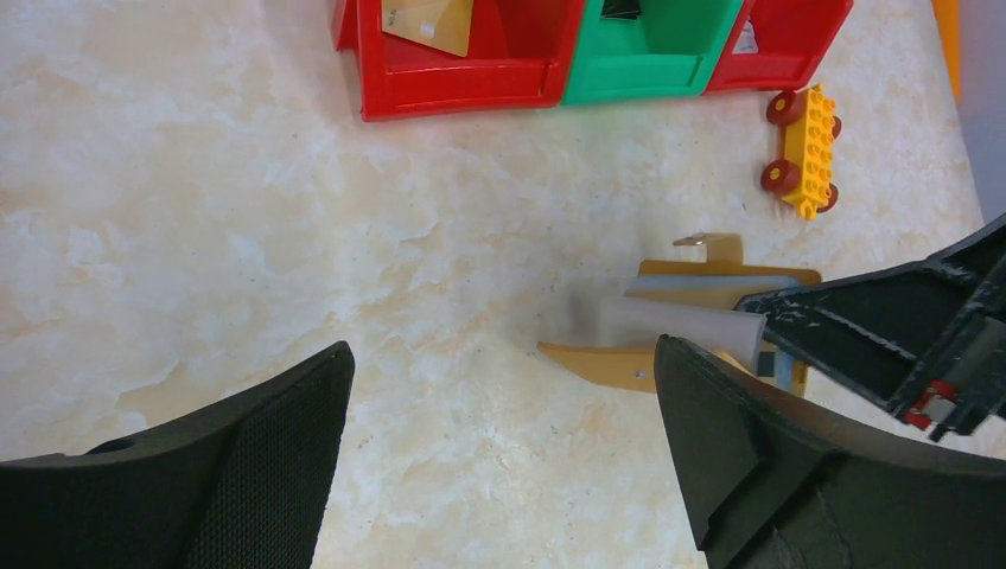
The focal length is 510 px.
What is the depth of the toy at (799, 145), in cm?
43.6
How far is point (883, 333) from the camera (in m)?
0.220
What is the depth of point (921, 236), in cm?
51.5
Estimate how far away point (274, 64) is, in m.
0.274
